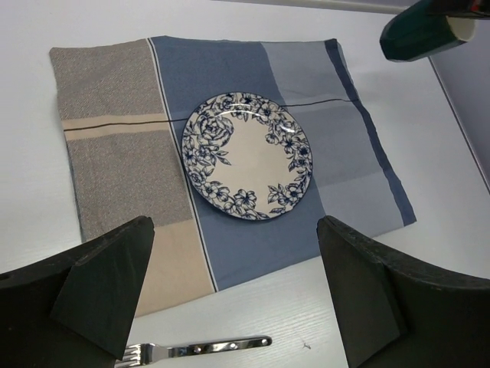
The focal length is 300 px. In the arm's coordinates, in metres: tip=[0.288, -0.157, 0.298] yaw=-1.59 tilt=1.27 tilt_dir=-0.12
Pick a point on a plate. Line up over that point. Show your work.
Plate: at (247, 159)
Going straight down, the gripper lands at: (178, 271)
Gap right in the image ≈ 0.094 m
Gap up in the image ≈ 0.174 m
Image right, in the arm's axes = (cos(yaw), sin(yaw)) = (cos(-1.59), sin(-1.59)) = (-0.019, -1.000)
Image up, in the arm's axes = (-sin(yaw), cos(yaw)) = (1.000, -0.019)
Move = gap right × image right + gap up × image up = 0.094 × (-0.019, -1.000) + 0.174 × (1.000, -0.019) = (0.172, -0.097) m
New position = tip + move = (0.288, -0.157) + (0.172, -0.097) = (0.460, -0.254) m
Length of the move = √(0.172² + (-0.097)²) = 0.197 m
Lined up already (within 0.02 m)? 0.197 ≥ 0.02, so no
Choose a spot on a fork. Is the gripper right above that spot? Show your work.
Fork: at (140, 354)
Going straight down, the gripper lands at: (178, 271)
Gap right in the image ≈ -0.039 m
Gap up in the image ≈ -0.098 m
Image right, in the arm's axes = (cos(yaw), sin(yaw)) = (cos(-1.59), sin(-1.59)) = (-0.019, -1.000)
Image up, in the arm's axes = (-sin(yaw), cos(yaw)) = (1.000, -0.019)
Move = gap right × image right + gap up × image up = -0.039 × (-0.019, -1.000) + (-0.098) × (1.000, -0.019) = (-0.097, 0.041) m
New position = tip + move = (0.288, -0.157) + (-0.097, 0.041) = (0.191, -0.116) m
Length of the move = √((-0.097)² + 0.041²) = 0.105 m
Lined up (within 0.02 m)? 0.105 ≥ 0.02, so no
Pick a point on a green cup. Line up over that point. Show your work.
Green cup: at (416, 34)
Going straight down, the gripper lands at: (178, 271)
Gap right in the image ≈ 0.296 m
Gap up in the image ≈ 0.321 m
Image right, in the arm's axes = (cos(yaw), sin(yaw)) = (cos(-1.59), sin(-1.59)) = (-0.019, -1.000)
Image up, in the arm's axes = (-sin(yaw), cos(yaw)) = (1.000, -0.019)
Move = gap right × image right + gap up × image up = 0.296 × (-0.019, -1.000) + 0.321 × (1.000, -0.019) = (0.315, -0.302) m
New position = tip + move = (0.288, -0.157) + (0.315, -0.302) = (0.603, -0.459) m
Length of the move = √(0.315² + (-0.302)²) = 0.436 m
Lined up already (within 0.02 m)? 0.436 ≥ 0.02, so no
